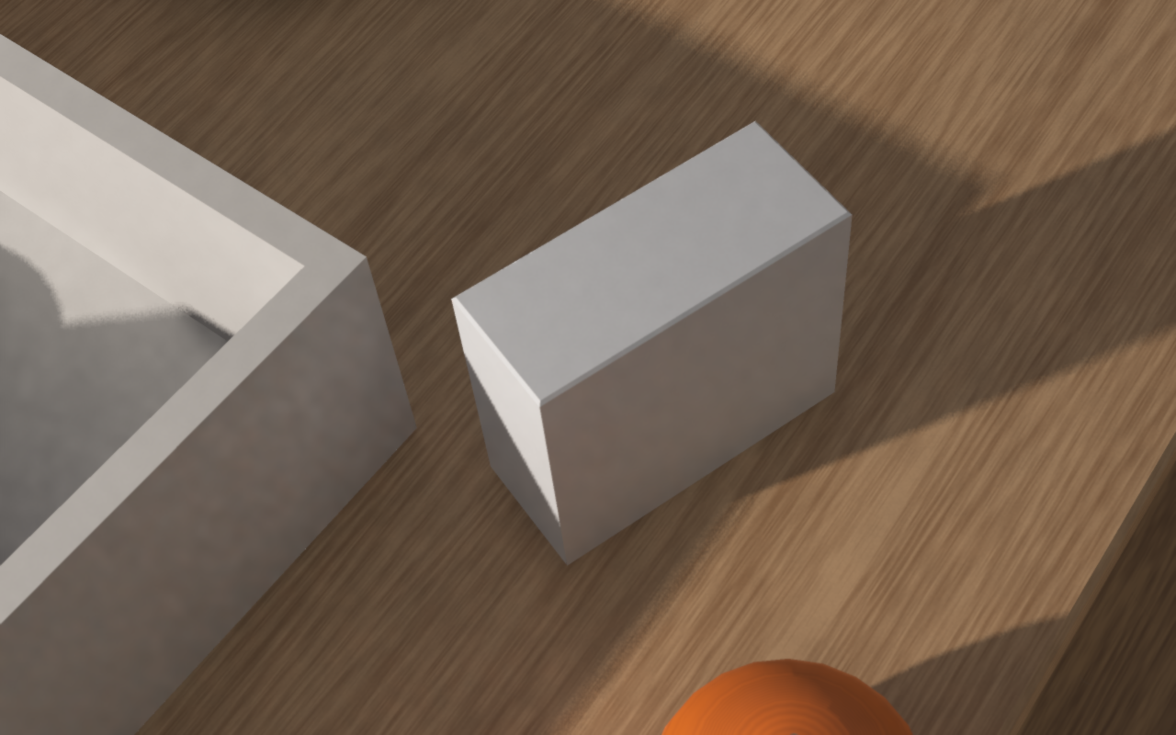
Question: how far between the surface at (973, 522) and the box at (658, 338)
Answer: approximately 4.2 inches

Question: From the camera, how far is the box at (658, 338)?
Answer: approximately 14.5 inches

Question: Which of these two is further from the camera: the surface at (803, 242), the surface at (133, 376)?
Answer: the surface at (133, 376)

Question: I need to know if the surface at (141, 200) is closer than 20 inches to the camera. Write 1 for yes and 0 for no.
Answer: 1

Question: camera to the surface at (973, 522) distance pls
Answer: approximately 16.5 inches

Question: Taking depth into account, what's the distance between the surface at (792, 295) and the surface at (133, 376)?
Answer: approximately 7.2 inches

Question: What's the distance to the surface at (928, 593) from the camera position?
Answer: approximately 16.1 inches

